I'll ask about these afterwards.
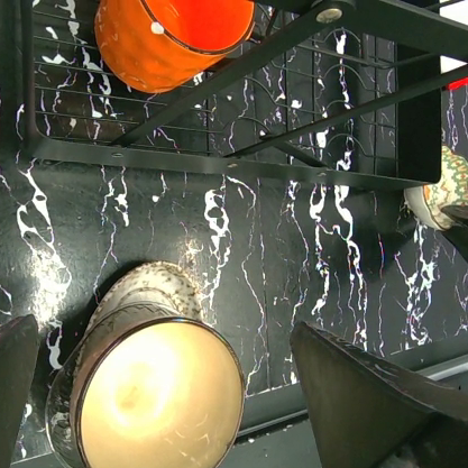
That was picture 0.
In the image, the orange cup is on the left.
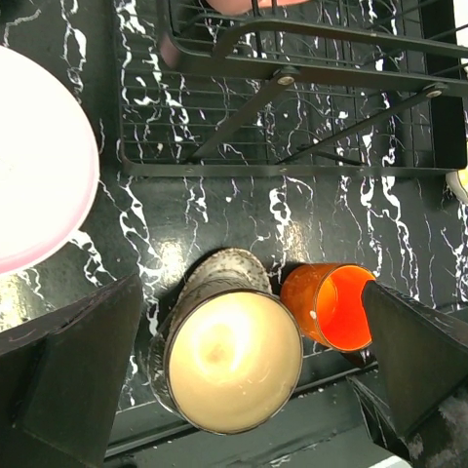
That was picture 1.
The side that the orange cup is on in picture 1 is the right.
